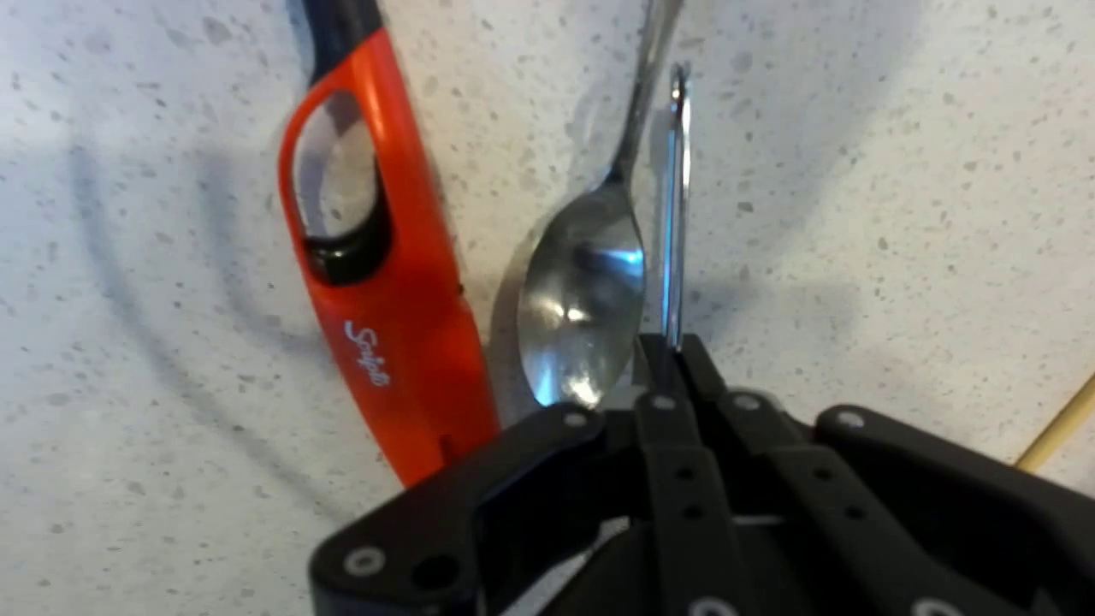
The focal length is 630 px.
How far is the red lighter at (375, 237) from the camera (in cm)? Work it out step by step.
Physical span ≈ 3.8 cm
Opposite edges: (297, 260), (444, 217)
Apparent span = √((444 − 297)² + (260 − 217)²) = 153 px
Distance from the camera = focal length × physical span ÷ apparent span = 630 × 3.8 ÷ 153 = 15.6 cm
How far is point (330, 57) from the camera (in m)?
0.14
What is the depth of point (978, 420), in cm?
26.5
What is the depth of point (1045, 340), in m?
0.25
